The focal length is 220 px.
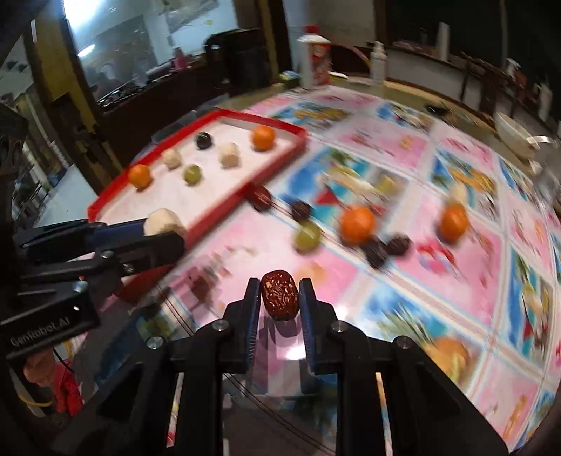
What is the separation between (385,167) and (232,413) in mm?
307

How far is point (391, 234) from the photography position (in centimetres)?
18.8

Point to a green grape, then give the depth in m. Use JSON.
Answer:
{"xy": [307, 237], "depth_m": 0.177}

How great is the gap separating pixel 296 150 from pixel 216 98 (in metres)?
0.576

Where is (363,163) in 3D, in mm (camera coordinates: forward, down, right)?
(256, -88, 111)

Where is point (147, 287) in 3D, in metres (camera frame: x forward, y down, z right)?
(0.177, 0.054, -0.127)

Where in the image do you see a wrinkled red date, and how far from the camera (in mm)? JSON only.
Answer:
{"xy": [279, 294], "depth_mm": 110}

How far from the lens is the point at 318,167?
10.18 inches

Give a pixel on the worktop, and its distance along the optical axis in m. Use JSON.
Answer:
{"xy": [455, 260], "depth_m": 0.160}

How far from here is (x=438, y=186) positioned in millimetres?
219

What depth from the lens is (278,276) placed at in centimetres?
11.8

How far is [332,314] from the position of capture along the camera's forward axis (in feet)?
0.288

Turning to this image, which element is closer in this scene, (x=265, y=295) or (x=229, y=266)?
(x=265, y=295)

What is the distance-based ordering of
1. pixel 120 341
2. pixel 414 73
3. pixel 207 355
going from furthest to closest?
1. pixel 414 73
2. pixel 120 341
3. pixel 207 355

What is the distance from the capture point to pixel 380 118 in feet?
1.109

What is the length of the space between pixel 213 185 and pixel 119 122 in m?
1.166

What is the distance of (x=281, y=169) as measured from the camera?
0.866 feet

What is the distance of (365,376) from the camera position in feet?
0.168

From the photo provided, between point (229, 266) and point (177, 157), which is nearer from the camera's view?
point (229, 266)

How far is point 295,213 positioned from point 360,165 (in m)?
0.121

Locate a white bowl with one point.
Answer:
(514,135)

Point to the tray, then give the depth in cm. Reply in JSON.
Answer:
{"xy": [217, 210], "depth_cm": 20.4}
